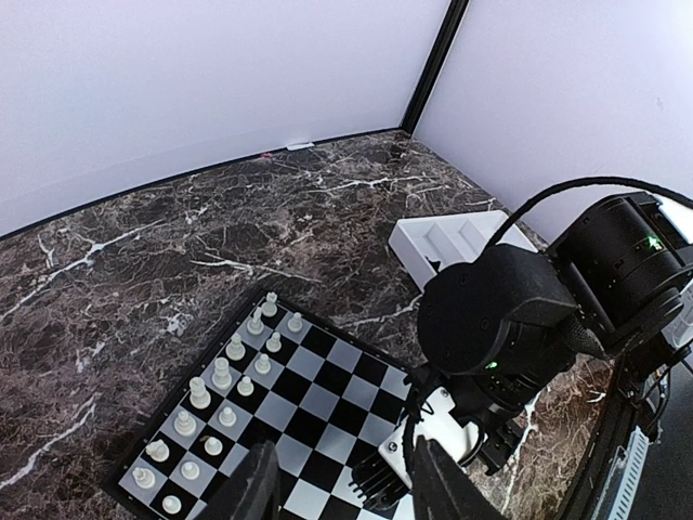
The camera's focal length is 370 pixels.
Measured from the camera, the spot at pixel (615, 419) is 43 centimeters away.
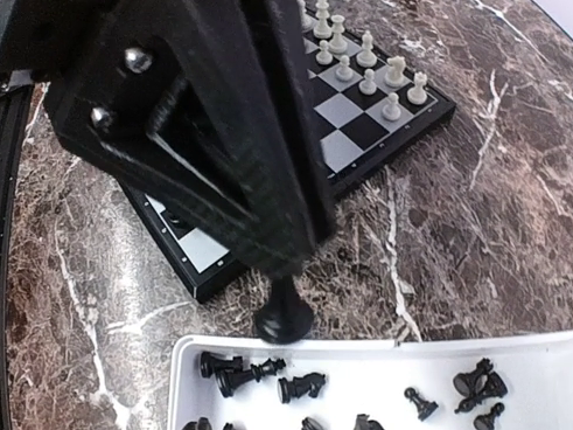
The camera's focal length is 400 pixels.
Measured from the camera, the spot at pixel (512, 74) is 38 centimeters away.
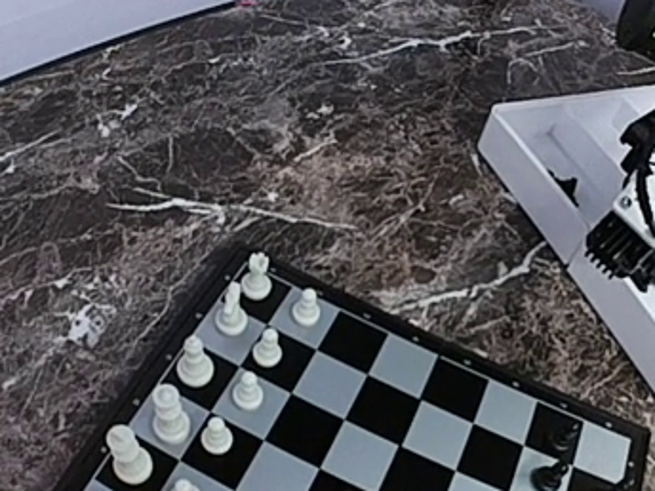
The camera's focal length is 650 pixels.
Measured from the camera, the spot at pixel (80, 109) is 48 centimeters away.
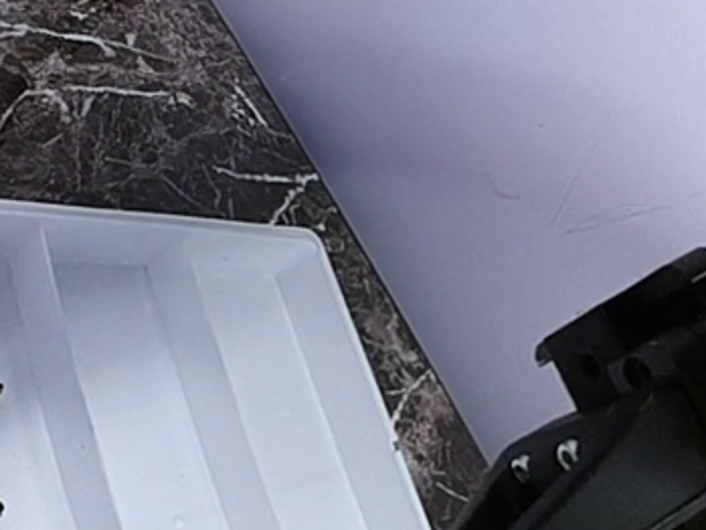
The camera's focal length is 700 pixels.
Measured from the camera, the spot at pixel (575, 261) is 54 centimeters away.
